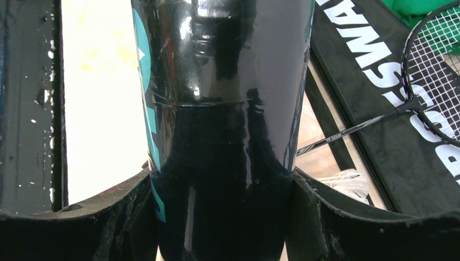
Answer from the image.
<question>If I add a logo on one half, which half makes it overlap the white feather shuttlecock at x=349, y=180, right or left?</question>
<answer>right</answer>
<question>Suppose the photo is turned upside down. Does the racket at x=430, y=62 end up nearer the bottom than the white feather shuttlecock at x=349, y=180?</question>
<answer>yes</answer>
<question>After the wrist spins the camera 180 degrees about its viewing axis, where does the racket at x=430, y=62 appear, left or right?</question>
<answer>left</answer>
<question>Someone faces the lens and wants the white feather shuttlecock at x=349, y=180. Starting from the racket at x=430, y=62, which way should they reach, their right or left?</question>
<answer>right</answer>
